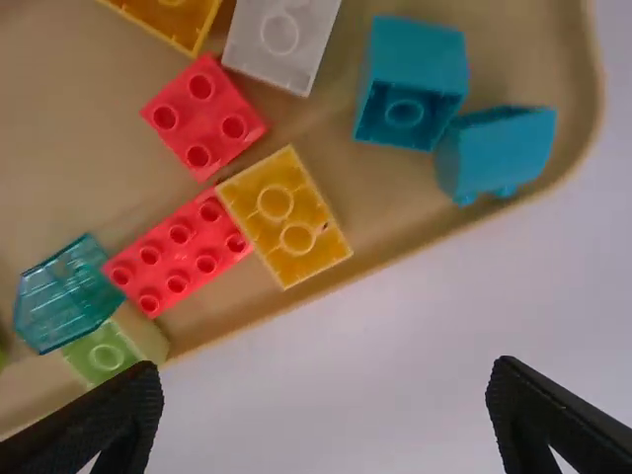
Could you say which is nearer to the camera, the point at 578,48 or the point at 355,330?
the point at 578,48

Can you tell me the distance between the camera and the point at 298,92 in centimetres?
13.7

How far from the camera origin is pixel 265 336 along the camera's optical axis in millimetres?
194

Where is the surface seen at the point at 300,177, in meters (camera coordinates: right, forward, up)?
(-0.009, 0.142, 0.023)

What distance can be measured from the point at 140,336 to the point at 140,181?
0.226 feet

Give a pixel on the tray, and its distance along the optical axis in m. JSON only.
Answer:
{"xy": [395, 193], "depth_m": 0.165}

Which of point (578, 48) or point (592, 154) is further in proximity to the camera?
point (592, 154)

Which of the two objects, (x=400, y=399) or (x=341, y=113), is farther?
(x=400, y=399)

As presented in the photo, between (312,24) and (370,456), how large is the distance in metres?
0.225

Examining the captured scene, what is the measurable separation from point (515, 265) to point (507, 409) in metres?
0.112

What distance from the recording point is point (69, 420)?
0.064 m

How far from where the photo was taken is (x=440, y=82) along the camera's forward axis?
0.124 meters

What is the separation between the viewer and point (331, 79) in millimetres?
149

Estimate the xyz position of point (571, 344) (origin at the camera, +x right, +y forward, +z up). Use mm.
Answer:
(129, 199, -54)

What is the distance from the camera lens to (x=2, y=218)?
0.546 ft

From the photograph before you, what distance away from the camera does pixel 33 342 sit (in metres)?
0.160

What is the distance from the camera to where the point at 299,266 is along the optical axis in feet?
0.508

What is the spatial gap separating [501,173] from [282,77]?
0.085 meters
